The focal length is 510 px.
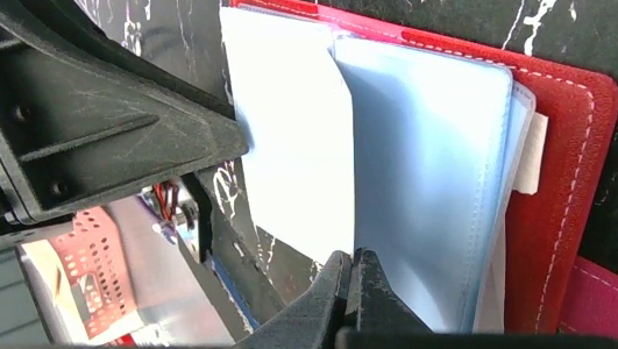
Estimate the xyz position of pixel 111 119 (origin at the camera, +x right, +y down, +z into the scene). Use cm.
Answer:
(-7.3, -2.0, 20.0)

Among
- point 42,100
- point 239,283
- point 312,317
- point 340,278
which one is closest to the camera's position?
point 312,317

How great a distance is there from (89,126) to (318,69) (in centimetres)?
9.8

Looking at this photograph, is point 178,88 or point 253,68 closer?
point 253,68

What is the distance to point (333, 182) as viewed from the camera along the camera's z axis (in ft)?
0.53

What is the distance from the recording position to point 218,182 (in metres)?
0.30

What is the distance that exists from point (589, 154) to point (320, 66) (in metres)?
0.08

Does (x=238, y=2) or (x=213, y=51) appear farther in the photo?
(x=213, y=51)

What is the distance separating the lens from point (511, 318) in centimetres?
12.3

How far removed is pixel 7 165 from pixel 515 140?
17.7 cm

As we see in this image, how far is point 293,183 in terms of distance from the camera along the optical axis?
188mm

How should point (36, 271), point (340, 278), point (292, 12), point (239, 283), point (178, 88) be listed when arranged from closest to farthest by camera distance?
point (340, 278)
point (292, 12)
point (178, 88)
point (239, 283)
point (36, 271)

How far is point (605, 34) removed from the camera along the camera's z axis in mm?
89

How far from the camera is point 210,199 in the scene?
1.114 ft

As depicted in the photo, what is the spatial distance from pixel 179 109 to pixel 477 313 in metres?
0.13

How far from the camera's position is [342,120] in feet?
0.48

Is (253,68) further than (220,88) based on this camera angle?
No

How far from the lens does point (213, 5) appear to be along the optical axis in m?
0.23

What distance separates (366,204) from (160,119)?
92 mm

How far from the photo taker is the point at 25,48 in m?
0.19

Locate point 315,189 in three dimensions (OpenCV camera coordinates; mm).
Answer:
(3, 5, 175)

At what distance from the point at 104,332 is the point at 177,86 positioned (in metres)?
0.68

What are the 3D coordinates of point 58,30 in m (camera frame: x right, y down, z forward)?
(-0.098, -0.057, 0.218)
